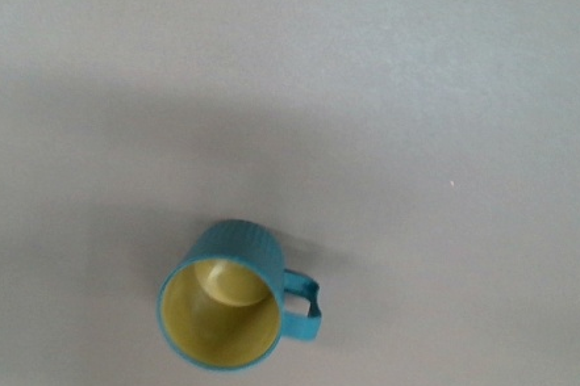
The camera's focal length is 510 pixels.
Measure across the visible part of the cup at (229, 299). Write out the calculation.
Real size ≈ 8.4 cm
Opposite edges: (188, 252), (273, 349)
Apparent size = √((273 − 188)² + (349 − 252)²) = 129 px
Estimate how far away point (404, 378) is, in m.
0.42
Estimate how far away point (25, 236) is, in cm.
43.6
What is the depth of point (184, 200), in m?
0.41
